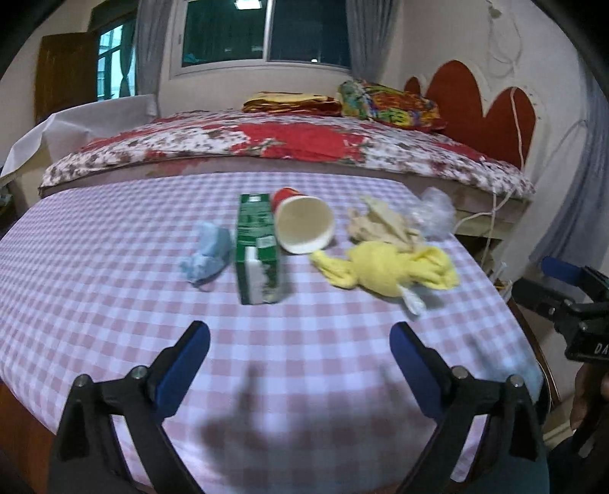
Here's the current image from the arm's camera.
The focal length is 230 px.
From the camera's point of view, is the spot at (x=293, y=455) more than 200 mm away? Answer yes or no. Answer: No.
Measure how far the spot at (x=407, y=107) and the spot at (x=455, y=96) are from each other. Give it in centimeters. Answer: Roughly 33.9 cm.
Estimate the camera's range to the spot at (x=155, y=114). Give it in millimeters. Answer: Roughly 1300 mm.
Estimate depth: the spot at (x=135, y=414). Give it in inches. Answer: Roughly 1.7 in.
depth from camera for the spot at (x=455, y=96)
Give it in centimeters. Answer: Roughly 87.1 cm.
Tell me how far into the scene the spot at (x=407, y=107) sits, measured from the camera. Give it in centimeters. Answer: Roughly 106.1 cm.
